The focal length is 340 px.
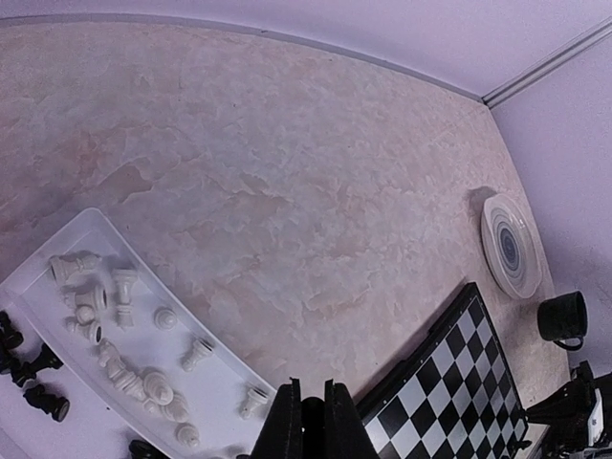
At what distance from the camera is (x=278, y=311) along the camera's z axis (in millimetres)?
270

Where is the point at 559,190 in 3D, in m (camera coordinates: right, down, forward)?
(0.602, -0.094, 0.645)

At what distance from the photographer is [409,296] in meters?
0.354

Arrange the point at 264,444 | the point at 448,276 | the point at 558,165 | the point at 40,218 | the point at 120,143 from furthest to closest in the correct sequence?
1. the point at 558,165
2. the point at 448,276
3. the point at 120,143
4. the point at 40,218
5. the point at 264,444

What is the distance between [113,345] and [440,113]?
575 millimetres

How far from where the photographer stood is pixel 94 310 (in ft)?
0.620

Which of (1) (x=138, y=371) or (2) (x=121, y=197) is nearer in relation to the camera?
(1) (x=138, y=371)

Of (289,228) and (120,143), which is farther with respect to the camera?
(289,228)

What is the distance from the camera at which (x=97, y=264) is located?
0.204 m

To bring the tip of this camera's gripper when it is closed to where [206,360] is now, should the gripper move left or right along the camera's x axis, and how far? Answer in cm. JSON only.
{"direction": "left", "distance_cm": 7.5}

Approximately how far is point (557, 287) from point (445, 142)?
50.8 centimetres

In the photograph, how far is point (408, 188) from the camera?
0.413m

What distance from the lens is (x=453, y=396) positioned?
12.67 inches

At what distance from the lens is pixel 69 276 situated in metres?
0.188

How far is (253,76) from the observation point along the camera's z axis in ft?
1.105

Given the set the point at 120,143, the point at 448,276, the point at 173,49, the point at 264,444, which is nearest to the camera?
the point at 264,444

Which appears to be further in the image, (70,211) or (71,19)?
(71,19)

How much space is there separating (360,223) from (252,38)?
0.252 meters

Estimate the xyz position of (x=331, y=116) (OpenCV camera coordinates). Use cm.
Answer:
(2.8, -13.3, 38.0)

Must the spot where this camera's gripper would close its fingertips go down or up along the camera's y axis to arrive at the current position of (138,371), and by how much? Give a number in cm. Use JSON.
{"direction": "down", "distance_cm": 4.6}

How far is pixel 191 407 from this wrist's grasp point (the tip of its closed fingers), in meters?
0.159

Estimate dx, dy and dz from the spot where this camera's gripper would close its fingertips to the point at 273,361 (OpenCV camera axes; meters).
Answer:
(-0.028, 0.053, 0.159)

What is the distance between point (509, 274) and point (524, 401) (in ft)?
0.722

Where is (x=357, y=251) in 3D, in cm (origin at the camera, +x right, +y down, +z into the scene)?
(5.0, 2.1, 33.4)

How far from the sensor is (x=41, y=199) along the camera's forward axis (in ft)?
0.638

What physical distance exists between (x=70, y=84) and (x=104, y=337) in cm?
21.5

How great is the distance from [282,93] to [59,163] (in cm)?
23.8
